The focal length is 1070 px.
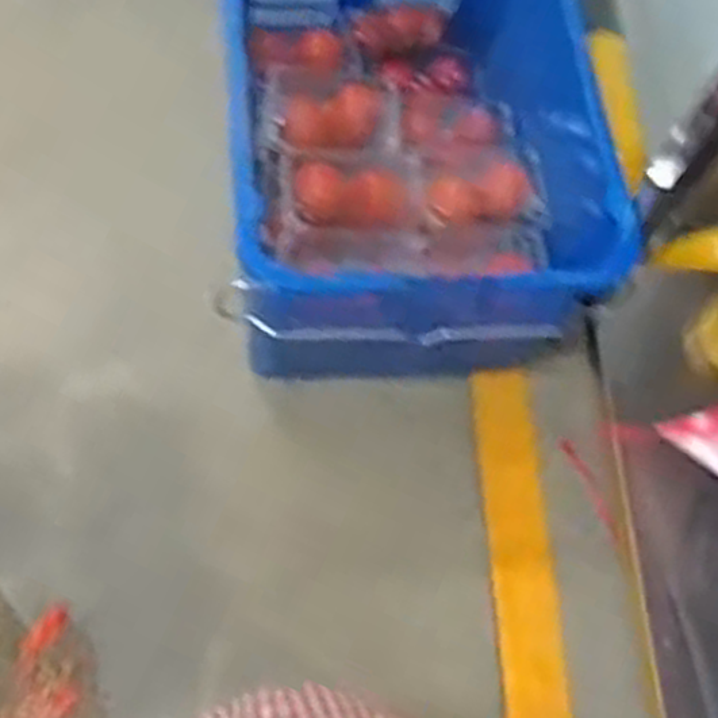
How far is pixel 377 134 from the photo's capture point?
1.439 m

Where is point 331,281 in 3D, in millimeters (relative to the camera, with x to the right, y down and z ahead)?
(-30, -86, 1194)

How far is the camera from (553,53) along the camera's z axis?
5.039 ft

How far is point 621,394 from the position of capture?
5.286 ft

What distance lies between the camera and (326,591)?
4.288ft

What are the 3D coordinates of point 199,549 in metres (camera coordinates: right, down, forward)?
(-0.199, 0.237, 1.354)

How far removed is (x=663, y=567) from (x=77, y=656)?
697mm

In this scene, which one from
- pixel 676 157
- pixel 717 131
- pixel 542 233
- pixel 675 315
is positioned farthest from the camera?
pixel 675 315

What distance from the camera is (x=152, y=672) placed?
4.249 feet

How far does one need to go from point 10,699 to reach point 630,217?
89.8 cm

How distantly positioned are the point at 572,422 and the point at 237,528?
46.8 cm

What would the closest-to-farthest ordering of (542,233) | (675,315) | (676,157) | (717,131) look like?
1. (717,131)
2. (676,157)
3. (542,233)
4. (675,315)

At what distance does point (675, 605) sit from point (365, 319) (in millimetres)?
479

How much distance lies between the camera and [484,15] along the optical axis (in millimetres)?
1637

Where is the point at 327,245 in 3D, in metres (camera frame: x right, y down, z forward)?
(-0.039, -0.143, 1.337)

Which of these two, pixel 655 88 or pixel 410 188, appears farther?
pixel 655 88

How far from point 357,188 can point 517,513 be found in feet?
1.610

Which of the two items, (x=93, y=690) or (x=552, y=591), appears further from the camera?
(x=552, y=591)

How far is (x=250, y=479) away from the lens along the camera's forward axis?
54.46 inches

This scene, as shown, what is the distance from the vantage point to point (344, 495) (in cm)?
135.2

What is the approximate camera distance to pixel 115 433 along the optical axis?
139.6cm

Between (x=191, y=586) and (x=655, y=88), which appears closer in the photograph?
(x=191, y=586)

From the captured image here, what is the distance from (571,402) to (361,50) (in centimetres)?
59.4
